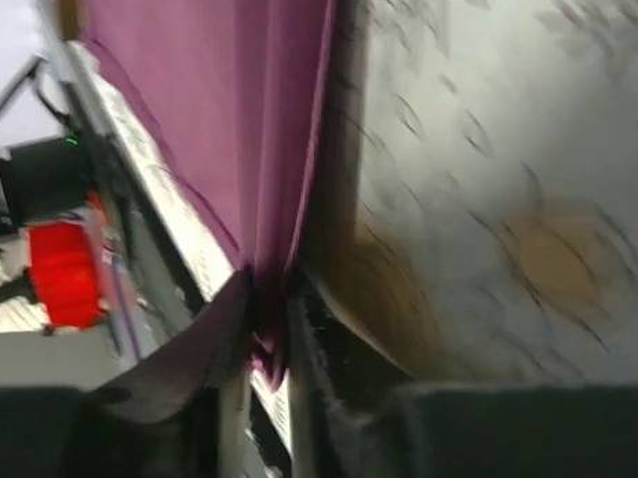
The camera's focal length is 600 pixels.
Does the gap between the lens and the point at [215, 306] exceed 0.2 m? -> no
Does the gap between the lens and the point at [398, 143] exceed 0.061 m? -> yes
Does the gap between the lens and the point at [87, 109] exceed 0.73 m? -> no
